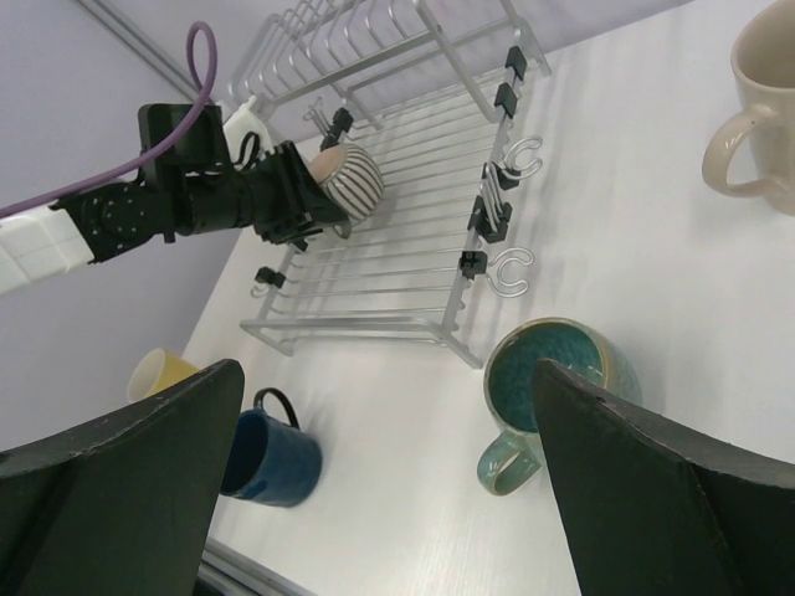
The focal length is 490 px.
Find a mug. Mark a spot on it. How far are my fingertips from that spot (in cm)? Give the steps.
Where the fingertips would meet: at (385, 368), depth ≈ 14.9 cm
Mug: at (763, 55), depth ≈ 32.6 cm
Forward = object depth - fingertip depth = 32.6 - 14.9 = 17.7 cm
Right of the fingertips ≈ 25.1 cm
Down from the fingertips ≈ -18.7 cm
Straight-line distance = sqrt(forward^2 + right^2 + down^2) = sqrt(17.7^2 + 25.1^2 + (-18.7)^2) = 36.0 cm
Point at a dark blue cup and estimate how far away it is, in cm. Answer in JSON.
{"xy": [275, 462], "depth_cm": 48.1}
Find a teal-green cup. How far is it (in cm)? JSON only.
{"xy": [584, 350], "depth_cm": 35.9}
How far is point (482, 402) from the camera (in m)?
0.46
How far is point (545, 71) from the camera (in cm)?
63.2
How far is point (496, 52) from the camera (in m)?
0.66
